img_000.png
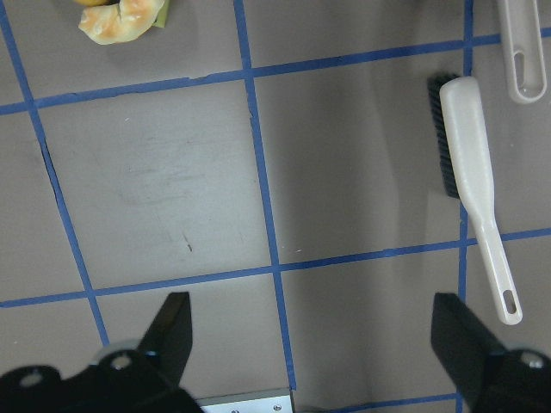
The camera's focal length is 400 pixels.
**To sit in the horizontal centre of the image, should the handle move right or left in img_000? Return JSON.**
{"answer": "left"}

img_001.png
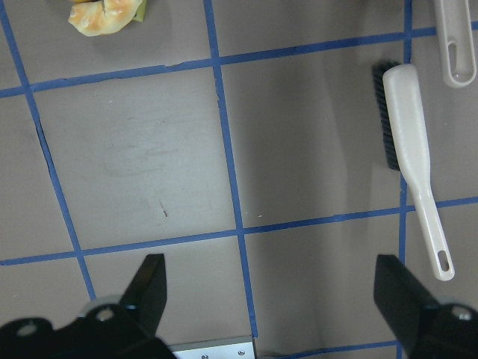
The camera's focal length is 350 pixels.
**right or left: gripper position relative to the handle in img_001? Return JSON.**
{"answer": "left"}

